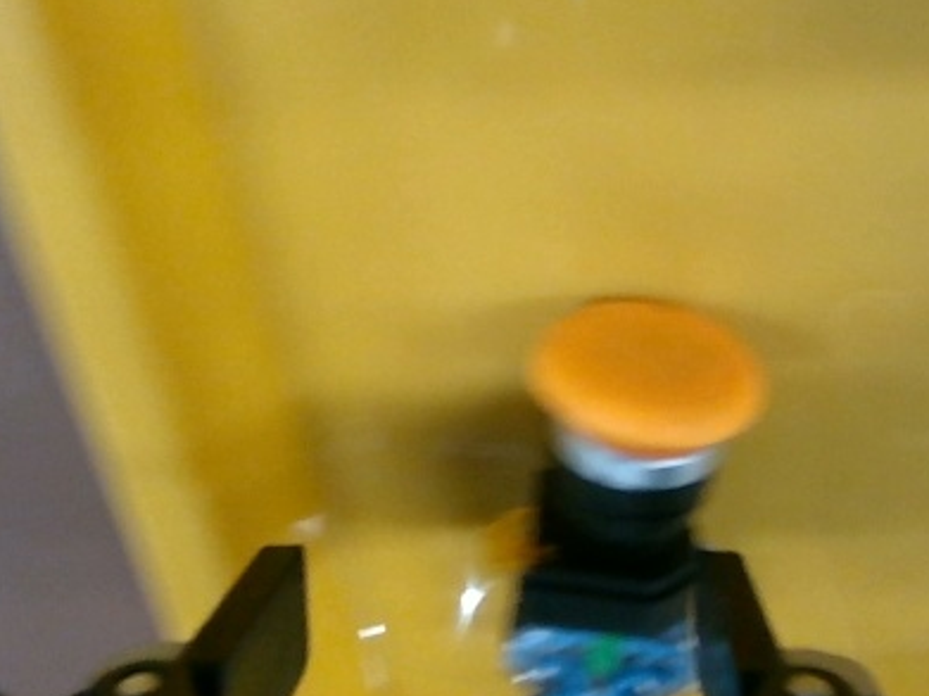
How far is the yellow tray seen at (386,24) displaced vertically from the end effector's aim, in the end effector frame?
[A] up by 9.9 cm
[B] down by 9.9 cm
A
Estimate the sideways and vertical offset of the yellow cap seen at (645,376) from the gripper's line of sight.
[A] right by 2.3 cm, down by 4.1 cm
[B] right by 2.3 cm, up by 4.1 cm
[C] left by 2.3 cm, up by 4.1 cm
[D] left by 2.3 cm, down by 4.1 cm
B
What is the distance between the camera and the yellow tray seen at (386,24)?
[A] 33.3 cm
[B] 15.2 cm
B
